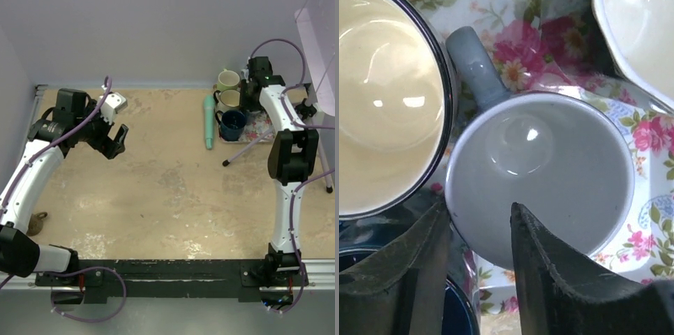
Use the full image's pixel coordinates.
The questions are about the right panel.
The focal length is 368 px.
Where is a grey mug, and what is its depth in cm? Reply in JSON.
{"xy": [540, 178], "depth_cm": 20.0}
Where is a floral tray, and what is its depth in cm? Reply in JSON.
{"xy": [650, 140], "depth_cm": 22.0}
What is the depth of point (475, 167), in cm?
16.7
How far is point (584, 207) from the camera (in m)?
0.16
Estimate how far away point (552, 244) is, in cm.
9.8
